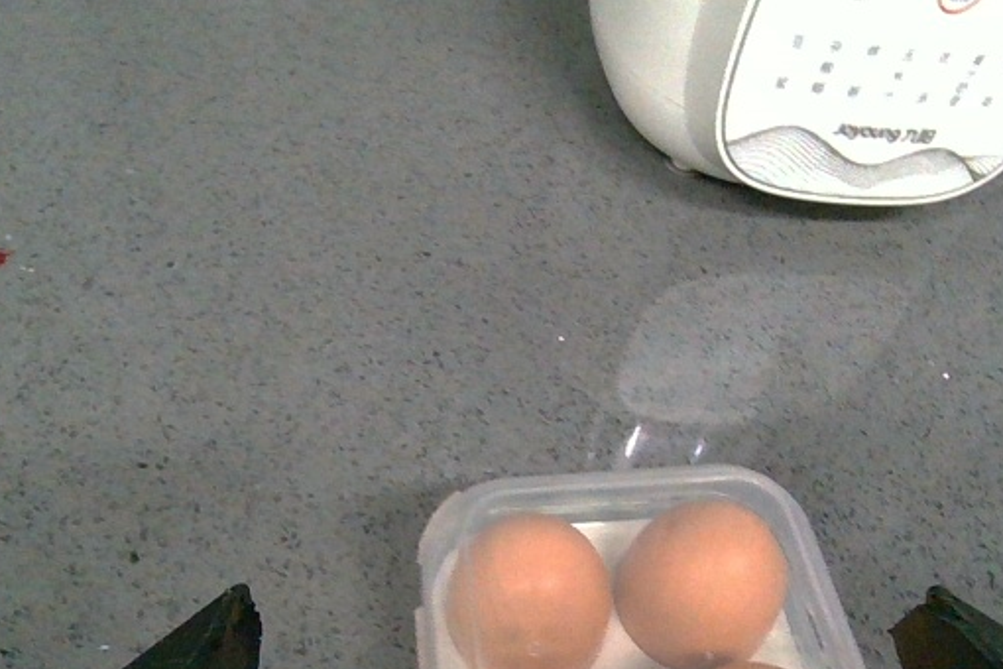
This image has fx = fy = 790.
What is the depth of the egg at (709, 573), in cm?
19.4
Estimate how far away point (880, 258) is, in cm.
37.0
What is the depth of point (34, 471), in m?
0.250
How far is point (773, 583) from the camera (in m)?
0.192
